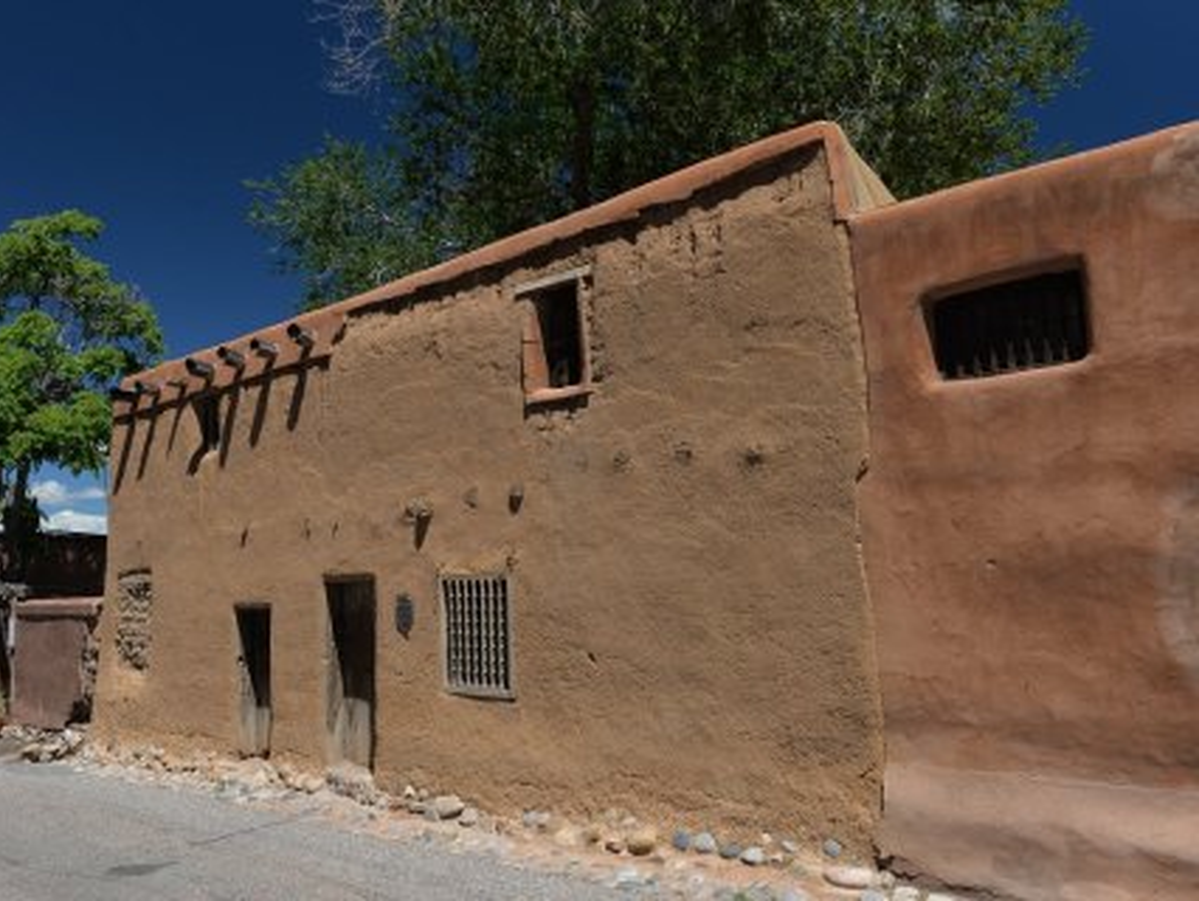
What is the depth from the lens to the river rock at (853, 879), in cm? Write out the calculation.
Edge pixels: (823, 876), (878, 879)
Physical size parallel to the image plane ≈ 33.1 cm
Size in pixels = √((878 − 823)² + (879 − 876)²) = 55 px
Focal length ≈ 1020 px
Distance from the camera = focal length × physical size / size in pixels = 1020 × 33.1 / 55 = 613.9 cm
